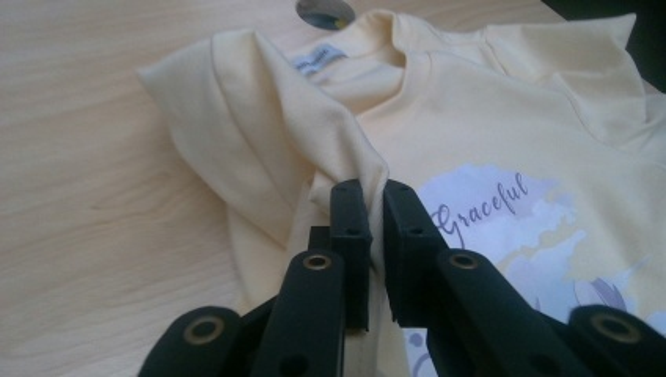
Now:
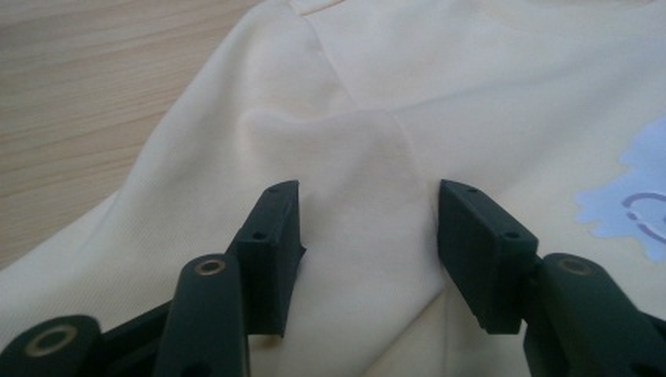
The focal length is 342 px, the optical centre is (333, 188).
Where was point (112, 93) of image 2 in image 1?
out of view
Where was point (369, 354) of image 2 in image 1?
out of view
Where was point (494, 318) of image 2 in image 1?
on the gripper
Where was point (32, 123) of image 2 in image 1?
out of view
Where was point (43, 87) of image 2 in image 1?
out of view
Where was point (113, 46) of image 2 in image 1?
out of view
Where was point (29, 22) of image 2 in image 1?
out of view
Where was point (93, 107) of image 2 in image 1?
out of view
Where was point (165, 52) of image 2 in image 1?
out of view
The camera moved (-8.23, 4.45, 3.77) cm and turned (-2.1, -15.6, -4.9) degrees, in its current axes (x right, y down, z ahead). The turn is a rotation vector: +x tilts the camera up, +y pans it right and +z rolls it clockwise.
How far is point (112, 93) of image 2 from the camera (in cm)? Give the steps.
In image 1: out of view, so can't triangulate
Estimated depth ≈ 14.2 cm
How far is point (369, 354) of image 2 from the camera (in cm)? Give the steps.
In image 1: out of view, so can't triangulate
Estimated depth ≈ 8.2 cm
